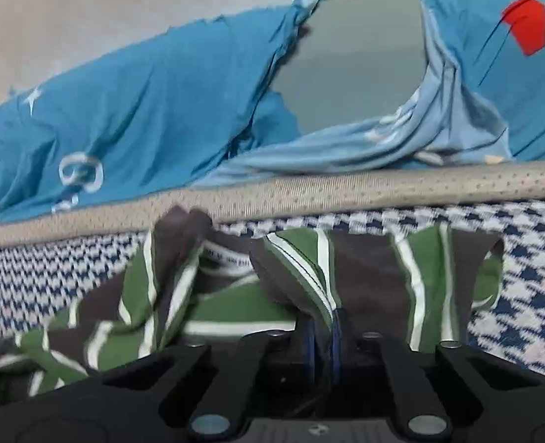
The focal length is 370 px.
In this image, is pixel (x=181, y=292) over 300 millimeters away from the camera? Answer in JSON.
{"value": false}
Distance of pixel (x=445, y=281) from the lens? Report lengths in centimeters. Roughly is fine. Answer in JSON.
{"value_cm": 14}
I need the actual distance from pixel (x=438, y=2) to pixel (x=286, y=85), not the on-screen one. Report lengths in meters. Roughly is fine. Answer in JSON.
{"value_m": 0.15}
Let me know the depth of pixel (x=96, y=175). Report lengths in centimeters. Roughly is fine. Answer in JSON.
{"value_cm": 37}
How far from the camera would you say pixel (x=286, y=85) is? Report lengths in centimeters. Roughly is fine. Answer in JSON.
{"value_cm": 30}
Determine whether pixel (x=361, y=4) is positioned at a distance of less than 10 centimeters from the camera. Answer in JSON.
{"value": false}
